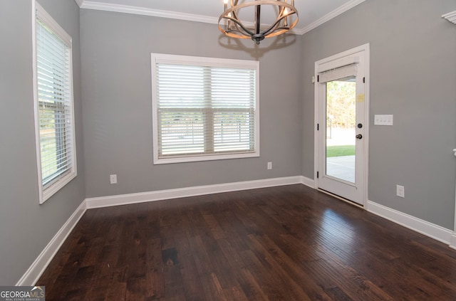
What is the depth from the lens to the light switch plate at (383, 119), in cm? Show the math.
Opposite edges: (373, 120), (393, 120)
Physical span parallel to the image plane ≈ 23.8 cm
Span in pixels = 393 − 373 = 20 px
Focal length ≈ 250 px
Distance = focal length × physical span / span in pixels = 250 × 23.8 / 20 = 297.5 cm
